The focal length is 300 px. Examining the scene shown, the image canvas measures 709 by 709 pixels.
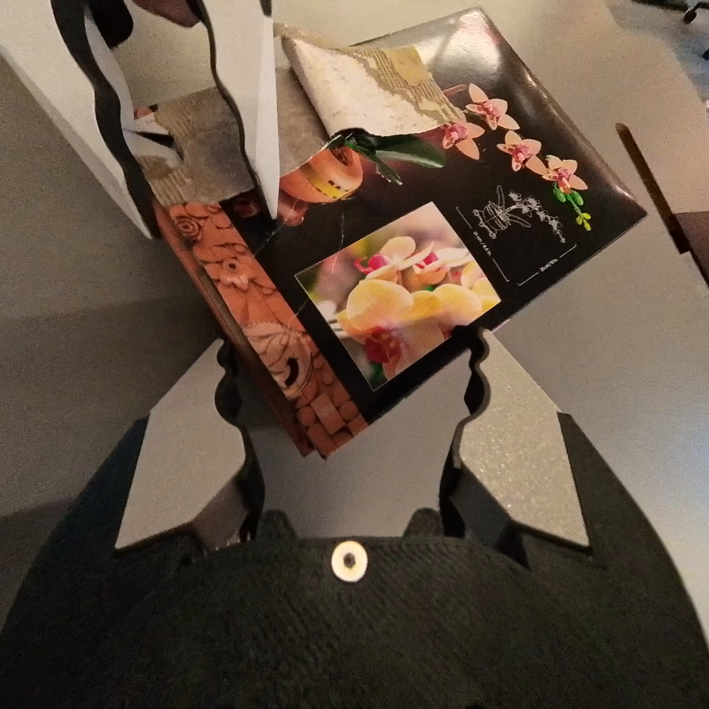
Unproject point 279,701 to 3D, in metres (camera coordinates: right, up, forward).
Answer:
(-0.009, -0.043, 0.037)

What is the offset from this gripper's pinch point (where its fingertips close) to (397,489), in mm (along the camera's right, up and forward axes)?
(28, -95, 28)

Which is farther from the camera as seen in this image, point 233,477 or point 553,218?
point 553,218

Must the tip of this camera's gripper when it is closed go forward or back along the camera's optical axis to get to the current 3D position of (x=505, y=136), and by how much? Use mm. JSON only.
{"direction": "forward", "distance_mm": 21}

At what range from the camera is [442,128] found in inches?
6.58

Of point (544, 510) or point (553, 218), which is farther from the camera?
point (553, 218)

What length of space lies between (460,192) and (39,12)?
0.169m

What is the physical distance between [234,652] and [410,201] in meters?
0.171

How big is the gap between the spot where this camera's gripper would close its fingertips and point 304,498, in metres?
0.101

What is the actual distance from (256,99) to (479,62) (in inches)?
6.27

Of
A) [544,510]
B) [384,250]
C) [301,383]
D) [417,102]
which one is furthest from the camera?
[417,102]

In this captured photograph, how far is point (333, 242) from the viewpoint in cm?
14.2

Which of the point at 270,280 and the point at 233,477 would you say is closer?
the point at 233,477

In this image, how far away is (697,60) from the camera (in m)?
2.088

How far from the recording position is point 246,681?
3.9 cm

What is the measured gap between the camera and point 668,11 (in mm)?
2203

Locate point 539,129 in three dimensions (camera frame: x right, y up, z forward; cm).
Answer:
(11.2, 13.6, 18.0)

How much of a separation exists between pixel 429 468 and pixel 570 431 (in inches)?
4.81

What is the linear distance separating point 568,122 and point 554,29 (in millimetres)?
318

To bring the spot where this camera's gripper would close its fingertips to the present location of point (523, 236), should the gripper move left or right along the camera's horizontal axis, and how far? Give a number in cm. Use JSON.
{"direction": "right", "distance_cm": 9.4}

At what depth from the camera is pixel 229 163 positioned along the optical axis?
0.143m

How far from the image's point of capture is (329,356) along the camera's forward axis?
0.130 meters

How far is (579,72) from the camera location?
1.131 feet

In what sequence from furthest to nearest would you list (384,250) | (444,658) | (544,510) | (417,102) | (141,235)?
(141,235)
(417,102)
(384,250)
(544,510)
(444,658)

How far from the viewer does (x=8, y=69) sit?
19.9cm

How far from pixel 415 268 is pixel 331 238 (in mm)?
43

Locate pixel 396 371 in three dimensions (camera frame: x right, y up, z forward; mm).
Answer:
(19, -8, 134)
